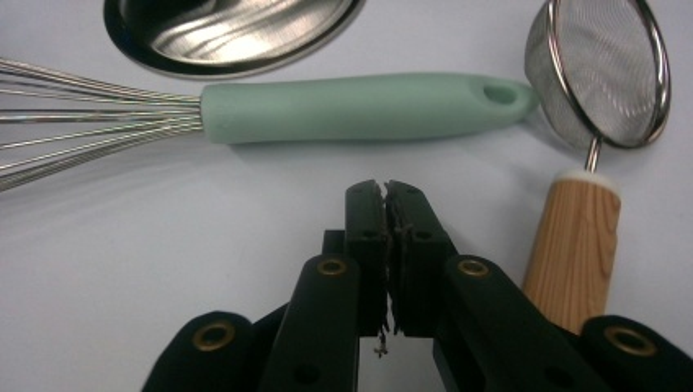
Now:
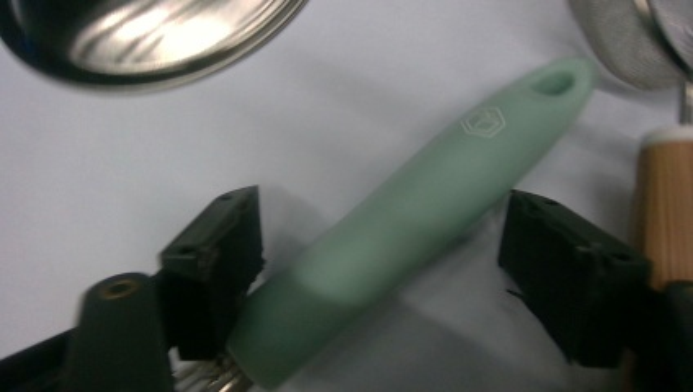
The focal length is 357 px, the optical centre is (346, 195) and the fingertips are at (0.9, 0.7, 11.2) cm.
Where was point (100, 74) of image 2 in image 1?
[170, 59]
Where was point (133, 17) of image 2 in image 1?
[203, 27]
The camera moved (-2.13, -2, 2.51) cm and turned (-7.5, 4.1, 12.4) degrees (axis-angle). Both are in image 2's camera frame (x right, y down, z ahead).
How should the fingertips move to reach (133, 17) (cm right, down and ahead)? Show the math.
Same point in image 1: (203, 27)
Lens distortion: small
With the camera's turn undone = (203, 27) rotated by (7.5, -4.1, -12.4) degrees = (119, 1)
Shift in y = 1 − 17 = -16 px
Pixels from centre = 1 − 195 = -194 px
Depth = (focal length × move down − pixels from centre × move ahead) ÷ shift = (357 × (-2) − (-194) × 2.51) ÷ (-16) = (-714 − (-486.94)) ÷ (-16) = -227.06 ÷ (-16) = 14.2 cm
Right of the camera ≈ -8.6 cm
Down from the camera ≈ -7.2 cm
Offset = (right, down, depth) − fingertips = (-8.6, -7.2, 14.2) − (0.9, 0.7, 11.2) = (-9.5, -7.9, 3.0) cm
Is that point where the fingertips would close? no
